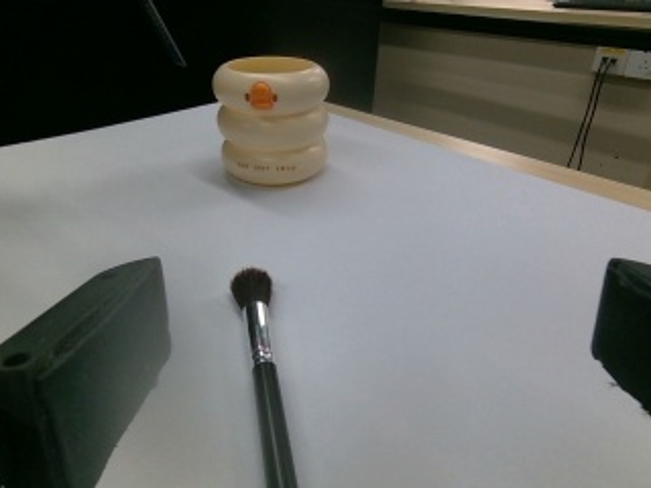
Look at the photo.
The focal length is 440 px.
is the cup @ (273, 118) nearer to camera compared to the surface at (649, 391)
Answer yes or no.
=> no
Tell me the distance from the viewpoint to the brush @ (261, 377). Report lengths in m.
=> 0.207 meters
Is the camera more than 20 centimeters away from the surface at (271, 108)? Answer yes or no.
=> yes
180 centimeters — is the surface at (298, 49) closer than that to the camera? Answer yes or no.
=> yes
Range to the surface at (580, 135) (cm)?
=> 135.4 centimeters
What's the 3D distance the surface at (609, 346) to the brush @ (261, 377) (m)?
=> 0.155 meters
